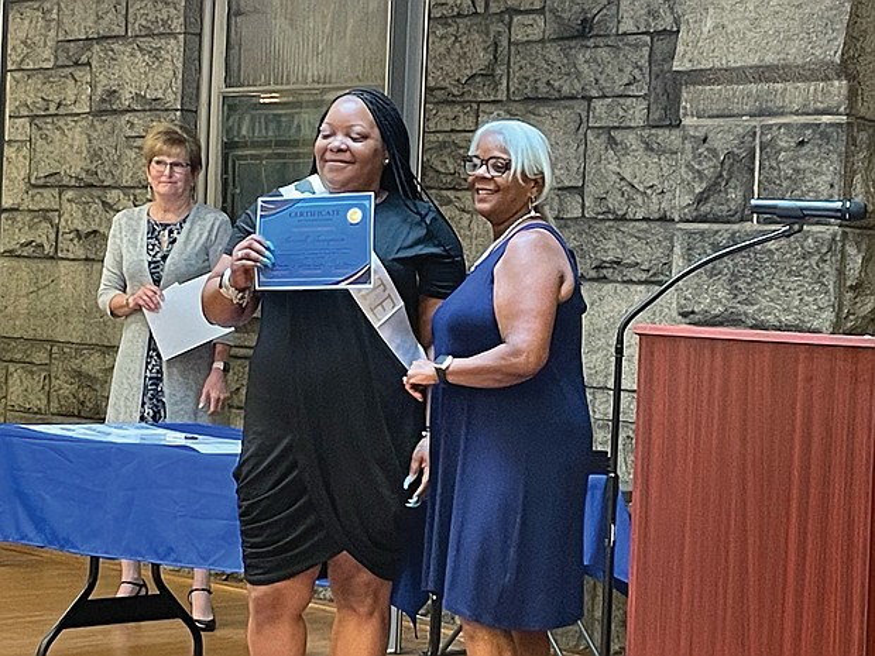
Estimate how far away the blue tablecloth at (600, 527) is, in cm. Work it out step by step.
Edges: (601, 474), (601, 581)
True size across the line of sight: about 22.5 cm
Apparent size = 581 - 474 = 107 px
Focal length: about 1710 px
Distance from the camera = focal length * true size / apparent size = 1710 * 22.5 / 107 = 359.6 cm
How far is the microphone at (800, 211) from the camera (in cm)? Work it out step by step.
Edges: (749, 209), (867, 210)
True size across the line of sight: about 20.0 cm
Apparent size = sqrt((867 - 749)^2 + (210 - 209)^2) = 118 px
Distance from the camera = focal length * true size / apparent size = 1710 * 20.0 / 118 = 289.8 cm
